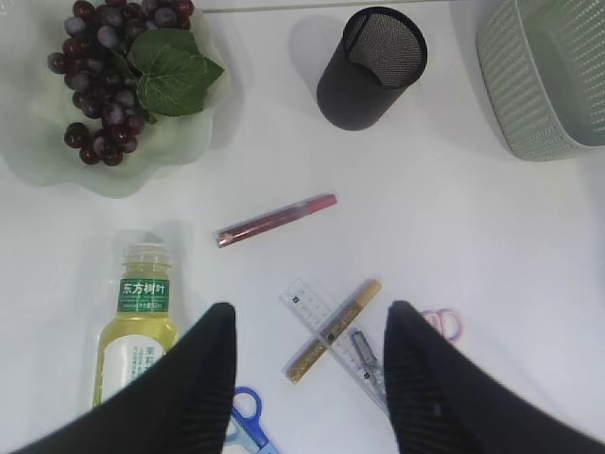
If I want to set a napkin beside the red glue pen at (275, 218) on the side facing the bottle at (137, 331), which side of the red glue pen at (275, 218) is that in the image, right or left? left
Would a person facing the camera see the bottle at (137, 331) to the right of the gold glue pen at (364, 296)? yes
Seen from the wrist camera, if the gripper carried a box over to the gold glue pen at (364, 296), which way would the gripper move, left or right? right
